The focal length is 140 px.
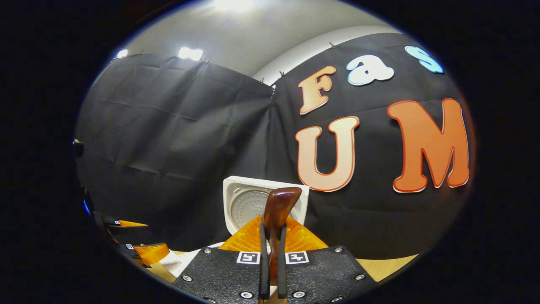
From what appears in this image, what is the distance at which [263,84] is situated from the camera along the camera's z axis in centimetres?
114.5

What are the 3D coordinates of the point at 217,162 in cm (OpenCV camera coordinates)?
(-38.5, 5.8, 91.0)

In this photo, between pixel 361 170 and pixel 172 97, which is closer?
pixel 361 170

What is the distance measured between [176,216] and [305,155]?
0.91 metres

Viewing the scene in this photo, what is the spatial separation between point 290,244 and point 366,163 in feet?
1.38

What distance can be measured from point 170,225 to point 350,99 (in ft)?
4.15

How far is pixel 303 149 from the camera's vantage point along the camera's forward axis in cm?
64.1

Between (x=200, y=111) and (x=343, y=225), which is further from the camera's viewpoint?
(x=200, y=111)

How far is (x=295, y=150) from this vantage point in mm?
717

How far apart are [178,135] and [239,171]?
1.780ft

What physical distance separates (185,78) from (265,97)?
75.3cm

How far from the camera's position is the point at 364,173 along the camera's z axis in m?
0.37

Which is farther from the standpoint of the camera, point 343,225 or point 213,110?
point 213,110

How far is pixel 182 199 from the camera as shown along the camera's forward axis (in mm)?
704

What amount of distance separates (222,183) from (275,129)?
0.59 m

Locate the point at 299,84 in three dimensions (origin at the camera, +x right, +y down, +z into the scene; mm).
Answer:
(186, -534, 770)

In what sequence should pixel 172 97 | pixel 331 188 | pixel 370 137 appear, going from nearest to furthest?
pixel 370 137, pixel 331 188, pixel 172 97

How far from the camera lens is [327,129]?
537 millimetres

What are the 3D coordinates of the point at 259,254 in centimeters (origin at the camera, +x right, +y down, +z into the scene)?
(-0.8, 7.3, 6.4)

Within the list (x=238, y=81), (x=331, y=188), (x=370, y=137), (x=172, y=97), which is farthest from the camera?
(x=238, y=81)

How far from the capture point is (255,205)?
33.4cm

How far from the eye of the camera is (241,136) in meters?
0.98

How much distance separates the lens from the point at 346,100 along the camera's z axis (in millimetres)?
458
